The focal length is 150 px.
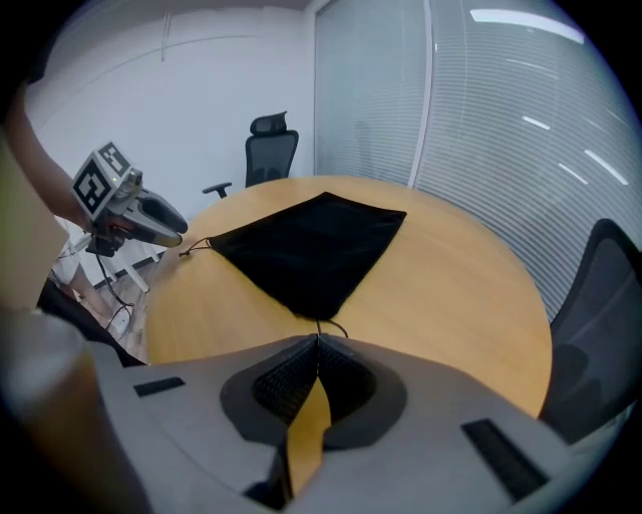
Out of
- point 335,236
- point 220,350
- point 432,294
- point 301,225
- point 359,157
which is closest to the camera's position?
point 220,350

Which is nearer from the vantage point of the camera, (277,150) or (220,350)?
(220,350)

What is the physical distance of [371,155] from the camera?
0.84 m

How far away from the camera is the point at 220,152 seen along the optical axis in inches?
41.78

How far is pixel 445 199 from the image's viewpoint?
1.890ft

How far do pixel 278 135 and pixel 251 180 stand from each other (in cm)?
43.2

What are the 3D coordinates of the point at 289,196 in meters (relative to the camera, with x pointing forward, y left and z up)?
(0.442, 0.101, 0.192)

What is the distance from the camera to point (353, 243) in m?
0.24

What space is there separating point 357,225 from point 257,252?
19.1 cm

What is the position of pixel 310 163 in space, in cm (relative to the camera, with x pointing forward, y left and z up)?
(145.7, 12.6, 101.6)

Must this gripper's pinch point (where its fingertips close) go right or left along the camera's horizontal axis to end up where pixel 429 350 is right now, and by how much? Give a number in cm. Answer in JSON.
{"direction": "right", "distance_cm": 11.4}

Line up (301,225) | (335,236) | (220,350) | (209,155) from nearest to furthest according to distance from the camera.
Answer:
(220,350) → (335,236) → (301,225) → (209,155)

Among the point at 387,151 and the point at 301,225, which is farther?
the point at 387,151

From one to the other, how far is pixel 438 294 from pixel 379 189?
1.735 feet

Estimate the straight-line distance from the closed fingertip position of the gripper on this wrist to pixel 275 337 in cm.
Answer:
4.9

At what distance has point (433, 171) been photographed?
572mm

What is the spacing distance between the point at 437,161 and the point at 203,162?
5.816 feet

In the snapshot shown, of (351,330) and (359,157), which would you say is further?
(359,157)

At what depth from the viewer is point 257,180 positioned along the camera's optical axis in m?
1.11

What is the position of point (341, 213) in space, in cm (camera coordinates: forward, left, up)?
(33.7, -4.4, 10.3)

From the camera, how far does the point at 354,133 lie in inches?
34.15

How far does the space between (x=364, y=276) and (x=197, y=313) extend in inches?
8.18

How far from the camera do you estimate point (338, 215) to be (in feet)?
1.07

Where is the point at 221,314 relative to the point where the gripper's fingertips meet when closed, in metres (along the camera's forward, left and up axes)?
(0.036, 0.103, -0.008)

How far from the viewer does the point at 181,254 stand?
210mm

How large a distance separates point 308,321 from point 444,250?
0.28 m

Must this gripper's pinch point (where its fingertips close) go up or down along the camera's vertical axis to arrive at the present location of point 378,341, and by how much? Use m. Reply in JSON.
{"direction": "down", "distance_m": 0.027}
